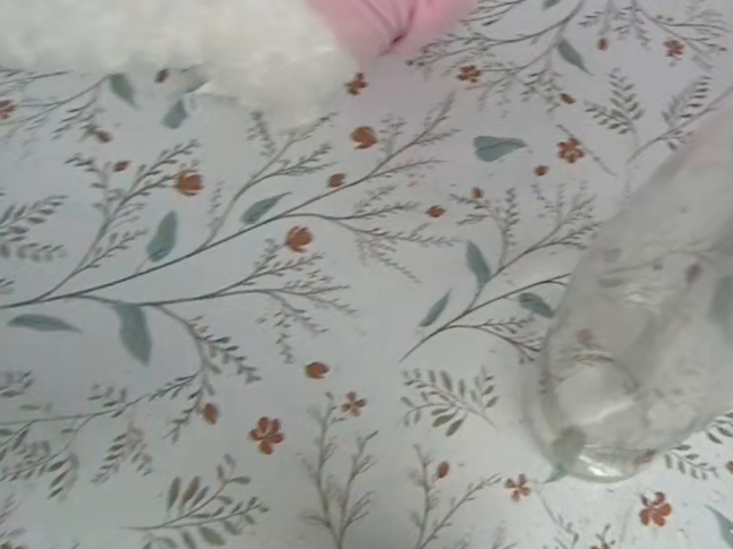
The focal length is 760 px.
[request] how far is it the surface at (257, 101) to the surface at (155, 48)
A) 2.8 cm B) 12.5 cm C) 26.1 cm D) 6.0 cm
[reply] D) 6.0 cm
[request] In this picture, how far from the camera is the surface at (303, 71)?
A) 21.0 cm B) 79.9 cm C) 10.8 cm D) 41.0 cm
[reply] D) 41.0 cm
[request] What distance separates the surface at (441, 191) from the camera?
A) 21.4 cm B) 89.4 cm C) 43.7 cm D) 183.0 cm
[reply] C) 43.7 cm
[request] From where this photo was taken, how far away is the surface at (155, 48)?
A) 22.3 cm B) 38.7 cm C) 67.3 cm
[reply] B) 38.7 cm
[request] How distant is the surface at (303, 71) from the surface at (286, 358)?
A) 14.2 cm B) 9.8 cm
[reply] A) 14.2 cm
